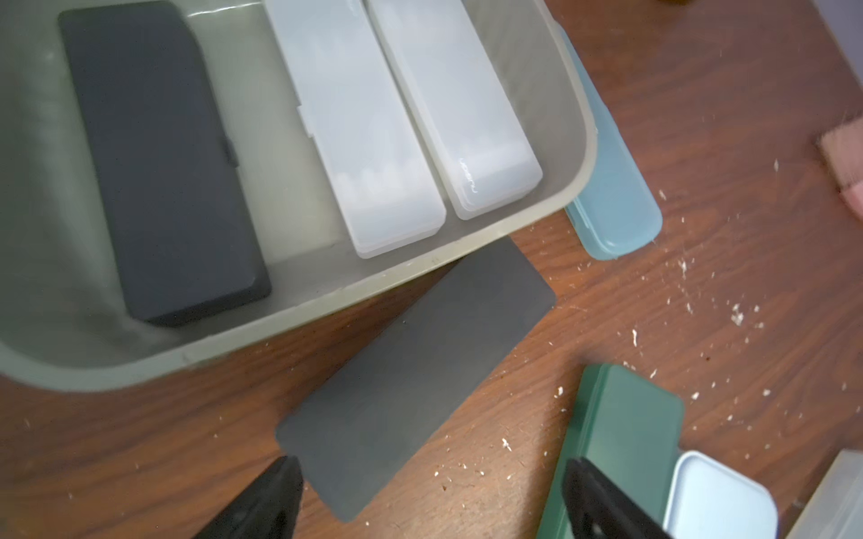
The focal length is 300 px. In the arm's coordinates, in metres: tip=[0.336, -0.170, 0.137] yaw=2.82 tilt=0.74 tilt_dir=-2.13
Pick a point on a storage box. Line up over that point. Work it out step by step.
Storage box: at (73, 345)
Spot straight below the gripper: (396, 405)
Gap right in the image ≈ -0.161 m
Gap up in the image ≈ 0.035 m
Image right, in the arm's axes = (cos(yaw), sin(yaw)) = (cos(2.82), sin(2.82)) = (-0.949, 0.316)
Image up, in the arm's axes = (-sin(yaw), cos(yaw)) = (-0.316, -0.949)
Move = gap right × image right + gap up × image up = -0.161 × (-0.949, 0.316) + 0.035 × (-0.316, -0.949) = (0.142, -0.084) m
Target = tip + move = (0.336, -0.170) + (0.142, -0.084) = (0.478, -0.254) m
Length of the move = √(0.142² + (-0.084)²) = 0.165 m
Already lined up (within 0.02 m)? 0.165 ≥ 0.02, so no
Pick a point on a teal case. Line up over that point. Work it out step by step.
Teal case: at (616, 216)
Spot straight below the gripper: (396, 405)
Gap right in the image ≈ 0.179 m
Gap up in the image ≈ 0.139 m
Image right, in the arm's axes = (cos(yaw), sin(yaw)) = (cos(2.82), sin(2.82)) = (-0.949, 0.316)
Image up, in the arm's axes = (-sin(yaw), cos(yaw)) = (-0.316, -0.949)
Move = gap right × image right + gap up × image up = 0.179 × (-0.949, 0.316) + 0.139 × (-0.316, -0.949) = (-0.214, -0.075) m
Target = tip + move = (0.336, -0.170) + (-0.214, -0.075) = (0.122, -0.245) m
Length of the move = √((-0.214)² + (-0.075)²) = 0.227 m
Already lined up (within 0.02 m)? 0.227 ≥ 0.02, so no
